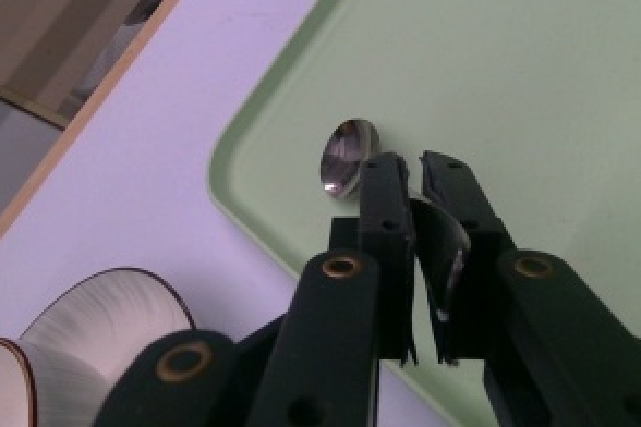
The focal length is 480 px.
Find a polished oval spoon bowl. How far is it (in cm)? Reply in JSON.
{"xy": [347, 157], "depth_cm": 20.6}
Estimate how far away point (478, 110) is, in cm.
19.3
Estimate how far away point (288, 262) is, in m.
0.200
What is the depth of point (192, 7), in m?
0.389
